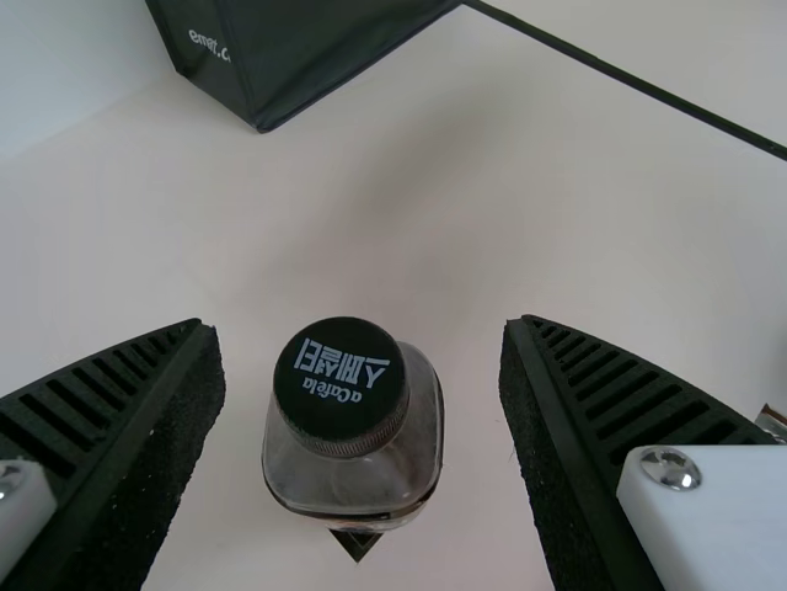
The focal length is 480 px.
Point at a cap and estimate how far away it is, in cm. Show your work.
Location: (340, 384)
Endpoints: (331, 318), (349, 457)
Apparent size = √((349 − 331)² + (457 − 318)²) = 140 px
Real size ≈ 4.1 cm
Distance = focal length × real size / apparent size = 480 × 4.1 / 140 = 14.1 cm
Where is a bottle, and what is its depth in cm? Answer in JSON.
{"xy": [353, 425], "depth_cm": 13.2}
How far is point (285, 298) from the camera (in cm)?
34.1
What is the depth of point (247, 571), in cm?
25.8
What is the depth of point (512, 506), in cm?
27.3
